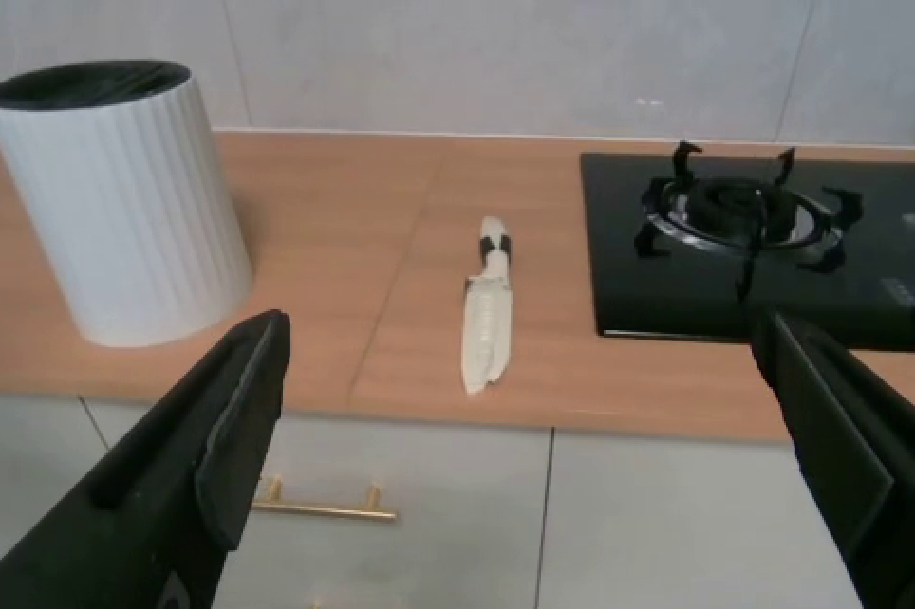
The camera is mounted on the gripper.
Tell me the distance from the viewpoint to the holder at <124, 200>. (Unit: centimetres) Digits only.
44.5
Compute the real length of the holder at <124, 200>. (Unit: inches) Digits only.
9.0
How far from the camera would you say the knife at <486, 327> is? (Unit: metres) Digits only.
0.524
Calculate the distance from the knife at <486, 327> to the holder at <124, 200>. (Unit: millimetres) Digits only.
289
